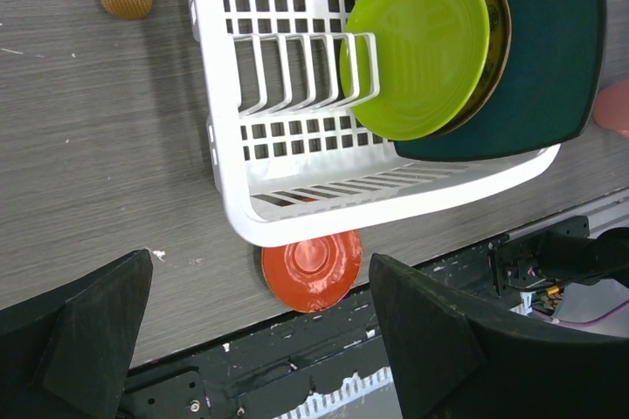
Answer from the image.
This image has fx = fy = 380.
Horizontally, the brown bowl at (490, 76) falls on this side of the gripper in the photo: right
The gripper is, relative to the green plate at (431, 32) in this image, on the left.
